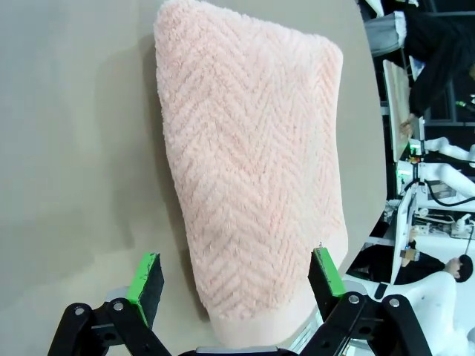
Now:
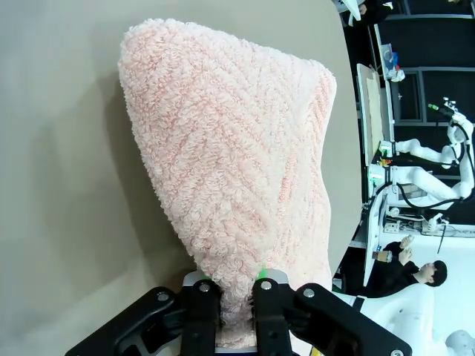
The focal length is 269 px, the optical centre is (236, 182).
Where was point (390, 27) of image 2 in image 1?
[418, 23]
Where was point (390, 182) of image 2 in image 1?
[418, 179]
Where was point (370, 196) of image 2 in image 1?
[399, 192]
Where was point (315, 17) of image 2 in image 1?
[334, 11]
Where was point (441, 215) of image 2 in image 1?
[470, 216]
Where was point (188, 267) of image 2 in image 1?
hidden
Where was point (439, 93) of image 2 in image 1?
[466, 90]
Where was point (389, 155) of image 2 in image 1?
[418, 153]
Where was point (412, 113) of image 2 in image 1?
[442, 113]
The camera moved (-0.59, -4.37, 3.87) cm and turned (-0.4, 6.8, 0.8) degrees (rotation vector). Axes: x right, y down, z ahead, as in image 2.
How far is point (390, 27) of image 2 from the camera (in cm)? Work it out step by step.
In image 1: (418, 23)
Lens distortion: too large to triangulate
Depth by eye ≈ 298.9 cm
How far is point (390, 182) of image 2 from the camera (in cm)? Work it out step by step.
In image 1: (418, 179)
Lens distortion: too large to triangulate
Depth by eye ≈ 152.9 cm
